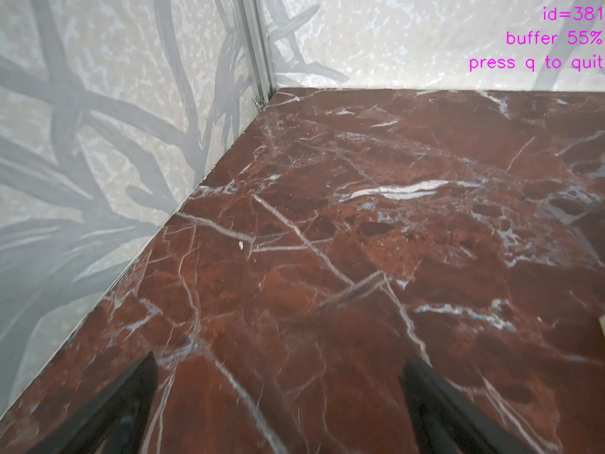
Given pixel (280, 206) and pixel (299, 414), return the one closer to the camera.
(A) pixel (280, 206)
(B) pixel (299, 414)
B
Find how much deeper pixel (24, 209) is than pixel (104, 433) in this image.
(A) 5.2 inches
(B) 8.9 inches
A
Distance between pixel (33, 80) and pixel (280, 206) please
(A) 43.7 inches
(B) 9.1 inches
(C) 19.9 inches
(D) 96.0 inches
B
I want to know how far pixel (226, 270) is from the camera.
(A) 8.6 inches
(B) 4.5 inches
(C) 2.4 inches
A
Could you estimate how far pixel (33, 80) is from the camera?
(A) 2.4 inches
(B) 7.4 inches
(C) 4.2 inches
B
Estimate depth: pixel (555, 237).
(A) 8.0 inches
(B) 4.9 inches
A
